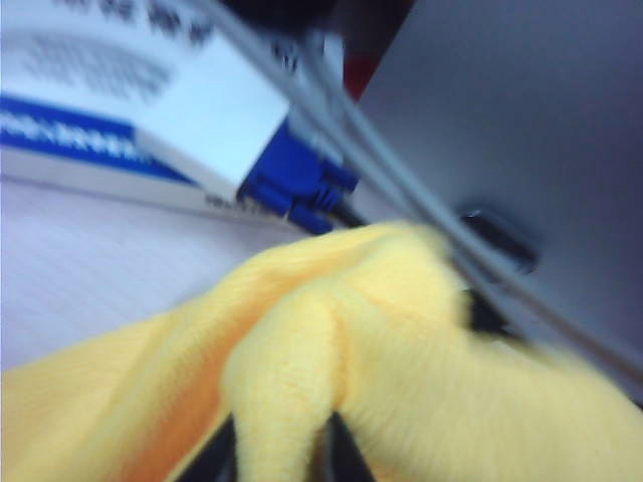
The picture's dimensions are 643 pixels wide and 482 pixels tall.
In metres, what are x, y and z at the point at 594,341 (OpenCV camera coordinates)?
(0.126, 0.048, 0.216)

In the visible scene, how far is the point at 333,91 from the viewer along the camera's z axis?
0.190m

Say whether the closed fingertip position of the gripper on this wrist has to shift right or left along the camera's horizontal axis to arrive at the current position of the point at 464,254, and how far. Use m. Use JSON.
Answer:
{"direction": "right", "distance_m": 0.069}

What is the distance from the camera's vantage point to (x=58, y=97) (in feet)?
0.527

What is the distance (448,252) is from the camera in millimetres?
197

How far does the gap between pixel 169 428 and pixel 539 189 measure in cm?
15.8

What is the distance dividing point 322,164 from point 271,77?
4.0 centimetres

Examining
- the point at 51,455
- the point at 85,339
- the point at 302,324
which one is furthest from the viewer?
the point at 85,339

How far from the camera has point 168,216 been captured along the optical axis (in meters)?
0.183

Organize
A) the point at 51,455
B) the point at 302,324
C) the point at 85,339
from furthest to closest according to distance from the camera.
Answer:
the point at 85,339 → the point at 51,455 → the point at 302,324

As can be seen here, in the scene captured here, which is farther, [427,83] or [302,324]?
[427,83]

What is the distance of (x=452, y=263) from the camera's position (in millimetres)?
198

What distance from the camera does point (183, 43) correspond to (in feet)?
0.610

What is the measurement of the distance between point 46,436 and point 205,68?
132 millimetres

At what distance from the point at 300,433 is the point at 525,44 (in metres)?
0.133

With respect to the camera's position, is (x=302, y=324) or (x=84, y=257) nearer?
(x=302, y=324)

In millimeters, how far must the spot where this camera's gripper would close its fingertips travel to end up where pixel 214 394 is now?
32

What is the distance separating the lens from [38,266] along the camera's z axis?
0.160 m

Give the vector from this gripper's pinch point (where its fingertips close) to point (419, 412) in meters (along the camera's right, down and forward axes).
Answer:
(0.030, 0.003, 0.011)

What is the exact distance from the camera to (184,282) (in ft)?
0.576

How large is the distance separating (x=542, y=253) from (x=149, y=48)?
0.188 meters

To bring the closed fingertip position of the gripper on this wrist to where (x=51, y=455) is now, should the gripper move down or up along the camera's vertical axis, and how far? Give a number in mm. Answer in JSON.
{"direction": "down", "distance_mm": 25}

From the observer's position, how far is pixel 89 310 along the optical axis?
161mm

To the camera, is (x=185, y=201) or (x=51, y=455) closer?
(x=51, y=455)

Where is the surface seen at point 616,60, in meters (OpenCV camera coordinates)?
(0.086, -0.053, 0.137)

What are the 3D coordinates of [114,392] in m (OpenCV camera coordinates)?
(-0.066, 0.047, 0.141)

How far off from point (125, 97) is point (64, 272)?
0.219 feet
